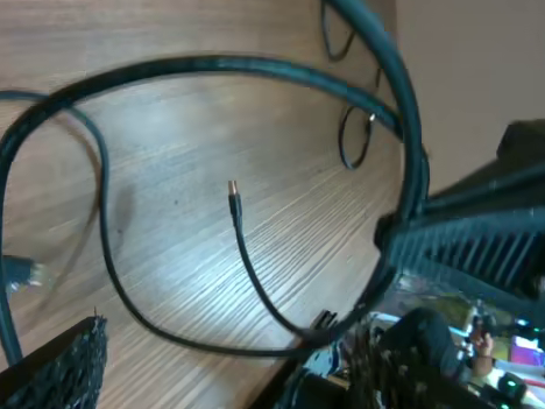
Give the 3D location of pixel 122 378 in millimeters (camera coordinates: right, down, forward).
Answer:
(-132, 153, 320)

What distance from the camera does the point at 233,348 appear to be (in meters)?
0.45

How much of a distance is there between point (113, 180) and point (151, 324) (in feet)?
0.46

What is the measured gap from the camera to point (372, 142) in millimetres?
729

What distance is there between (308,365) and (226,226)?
264 millimetres

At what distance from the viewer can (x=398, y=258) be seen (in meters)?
0.15

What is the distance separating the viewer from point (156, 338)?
34.7 centimetres

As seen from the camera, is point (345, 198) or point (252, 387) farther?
point (345, 198)

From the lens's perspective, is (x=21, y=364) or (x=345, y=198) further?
(x=345, y=198)

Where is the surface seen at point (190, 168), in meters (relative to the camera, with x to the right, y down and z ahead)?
(-0.080, -0.035, 0.361)

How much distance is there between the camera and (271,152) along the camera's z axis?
0.47 m

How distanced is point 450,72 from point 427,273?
28.06 inches

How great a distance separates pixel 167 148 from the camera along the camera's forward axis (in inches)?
13.16

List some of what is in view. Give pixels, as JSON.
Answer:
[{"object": "cable", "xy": [235, 65]}]

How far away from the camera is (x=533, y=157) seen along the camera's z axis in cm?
16.1

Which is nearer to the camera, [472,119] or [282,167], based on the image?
[282,167]

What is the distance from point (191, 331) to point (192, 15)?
12.18 inches

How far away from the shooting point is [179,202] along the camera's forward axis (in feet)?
1.16
